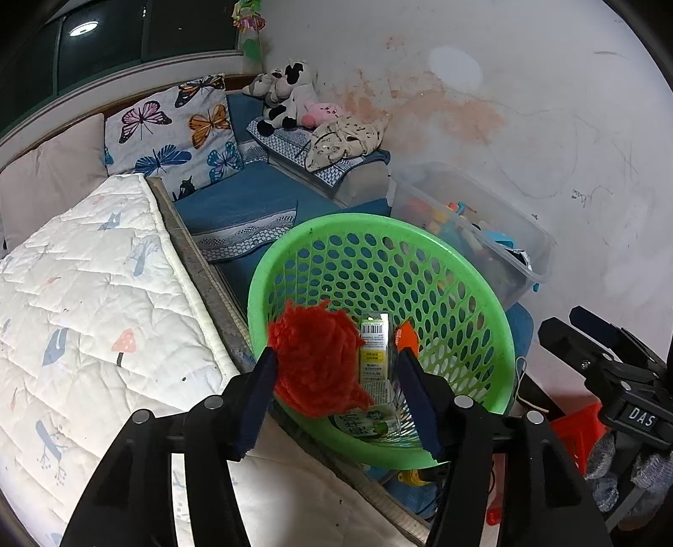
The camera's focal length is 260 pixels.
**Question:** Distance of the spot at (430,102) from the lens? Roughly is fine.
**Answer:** 69 centimetres

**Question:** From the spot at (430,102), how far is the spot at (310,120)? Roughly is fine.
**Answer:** 48 centimetres

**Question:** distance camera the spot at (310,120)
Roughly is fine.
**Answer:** 92 centimetres

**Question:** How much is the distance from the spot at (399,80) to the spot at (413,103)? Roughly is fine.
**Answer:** 11 centimetres

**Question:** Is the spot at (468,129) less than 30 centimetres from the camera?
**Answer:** No

